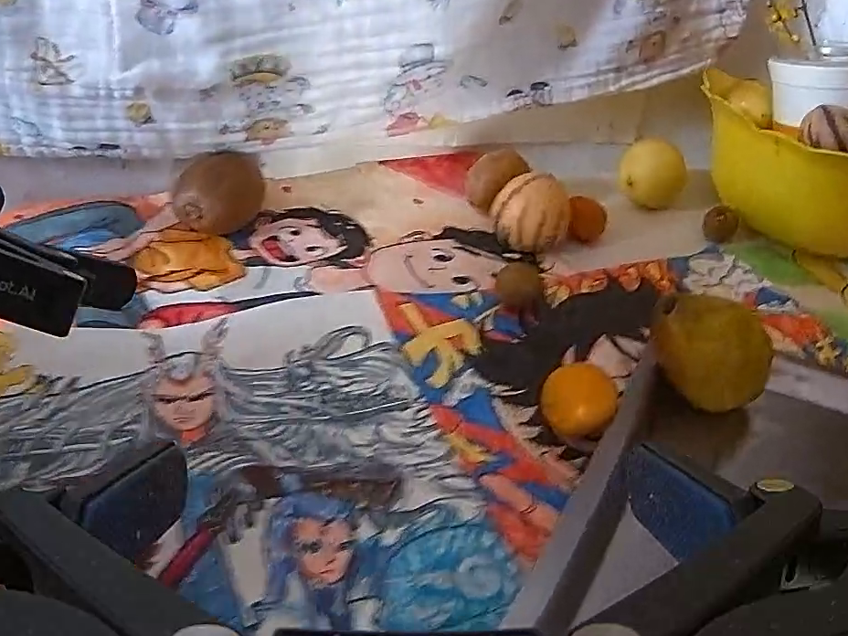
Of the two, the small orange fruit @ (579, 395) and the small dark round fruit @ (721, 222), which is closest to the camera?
the small orange fruit
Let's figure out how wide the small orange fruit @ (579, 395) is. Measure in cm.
3.5 cm
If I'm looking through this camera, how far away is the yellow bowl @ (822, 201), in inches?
16.4 in
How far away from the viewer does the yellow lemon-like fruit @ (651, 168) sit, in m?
0.495 m
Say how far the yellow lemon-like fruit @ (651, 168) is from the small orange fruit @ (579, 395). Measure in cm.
26.8 cm
